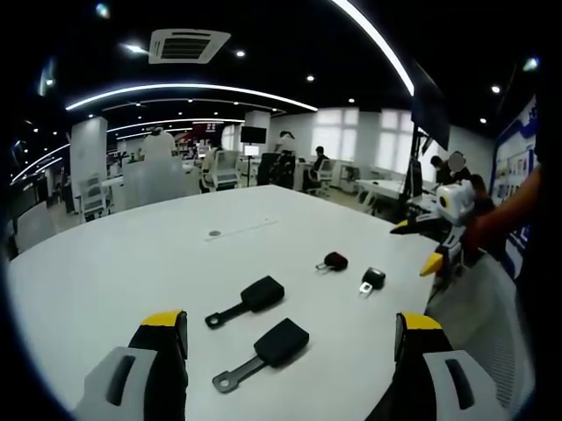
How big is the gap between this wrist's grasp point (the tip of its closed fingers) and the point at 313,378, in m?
0.182

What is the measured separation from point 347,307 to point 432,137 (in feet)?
3.285

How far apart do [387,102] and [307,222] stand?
470.1cm

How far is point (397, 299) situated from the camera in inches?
13.86

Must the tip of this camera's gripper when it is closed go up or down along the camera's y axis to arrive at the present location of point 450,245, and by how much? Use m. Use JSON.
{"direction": "up", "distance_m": 0.025}

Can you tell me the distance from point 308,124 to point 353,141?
1723 mm

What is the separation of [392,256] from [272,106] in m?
6.430

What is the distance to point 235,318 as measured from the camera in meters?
0.293

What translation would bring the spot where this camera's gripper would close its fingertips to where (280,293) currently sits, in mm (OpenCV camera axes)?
(-23, 71, 223)

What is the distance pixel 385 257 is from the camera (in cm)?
52.3

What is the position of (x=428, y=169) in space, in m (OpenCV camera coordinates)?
(3.018, -1.231, 3.103)

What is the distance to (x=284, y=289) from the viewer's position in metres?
0.351

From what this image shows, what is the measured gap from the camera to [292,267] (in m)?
0.455

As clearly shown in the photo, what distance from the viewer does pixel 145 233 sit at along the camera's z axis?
53.7 centimetres

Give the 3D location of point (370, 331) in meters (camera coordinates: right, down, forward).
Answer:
(0.145, 0.192, 0.278)

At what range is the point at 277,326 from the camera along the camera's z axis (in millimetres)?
257

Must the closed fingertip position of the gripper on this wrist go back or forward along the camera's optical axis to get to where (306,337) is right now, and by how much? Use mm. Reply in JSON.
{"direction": "forward", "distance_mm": 125}

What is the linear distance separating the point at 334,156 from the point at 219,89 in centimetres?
375.3

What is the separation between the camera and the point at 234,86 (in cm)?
365.6

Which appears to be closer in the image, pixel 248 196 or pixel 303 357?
pixel 303 357

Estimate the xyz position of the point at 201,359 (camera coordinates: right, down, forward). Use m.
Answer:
(-0.135, 0.202, 0.204)

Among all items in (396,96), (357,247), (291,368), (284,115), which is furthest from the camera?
(284,115)

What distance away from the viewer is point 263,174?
3167 mm

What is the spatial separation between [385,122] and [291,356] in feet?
16.507

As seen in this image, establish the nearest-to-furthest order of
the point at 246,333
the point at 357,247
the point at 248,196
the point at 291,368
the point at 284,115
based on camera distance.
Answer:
1. the point at 291,368
2. the point at 246,333
3. the point at 357,247
4. the point at 248,196
5. the point at 284,115

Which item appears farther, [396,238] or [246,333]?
[396,238]

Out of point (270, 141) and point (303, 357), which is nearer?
point (303, 357)
